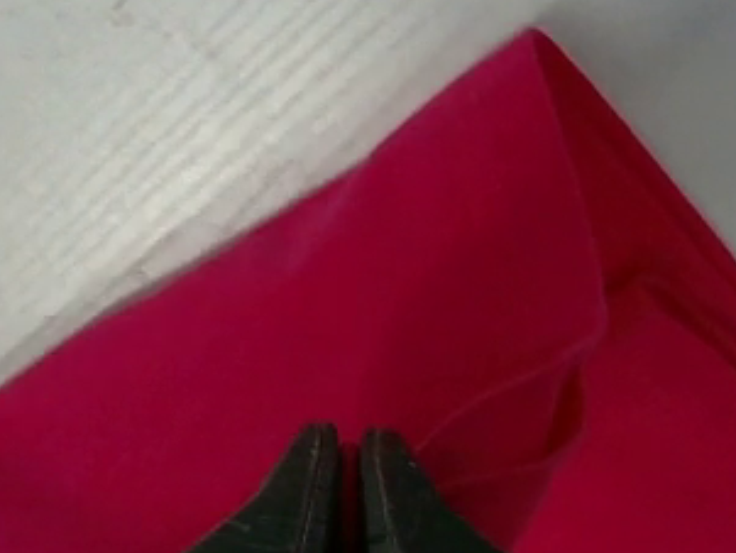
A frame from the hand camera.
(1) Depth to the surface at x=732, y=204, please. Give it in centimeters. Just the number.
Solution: 20.4
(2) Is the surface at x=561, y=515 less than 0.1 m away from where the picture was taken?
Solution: nope
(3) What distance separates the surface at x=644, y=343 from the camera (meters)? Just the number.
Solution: 0.210
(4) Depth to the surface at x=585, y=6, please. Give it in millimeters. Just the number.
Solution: 197
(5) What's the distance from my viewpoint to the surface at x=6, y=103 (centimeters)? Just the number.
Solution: 22.0
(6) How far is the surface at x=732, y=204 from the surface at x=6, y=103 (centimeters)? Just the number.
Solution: 16.2
